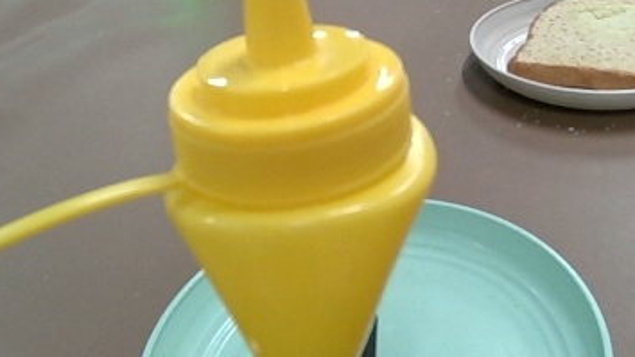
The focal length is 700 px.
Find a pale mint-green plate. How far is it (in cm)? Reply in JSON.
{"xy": [487, 318], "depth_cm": 32.7}
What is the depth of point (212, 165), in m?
0.092
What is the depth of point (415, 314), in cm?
33.5
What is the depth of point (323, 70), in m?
0.094
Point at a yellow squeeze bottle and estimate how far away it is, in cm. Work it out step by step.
Pixel: (304, 153)
Edges: (175, 164), (406, 233)
Size in pixels = √((406 - 175)² + (233 - 164)²) = 241 px
Physical size ≈ 3.4 cm
Distance = focal length · physical size / size in pixels = 700 · 3.4 / 241 = 9.9 cm
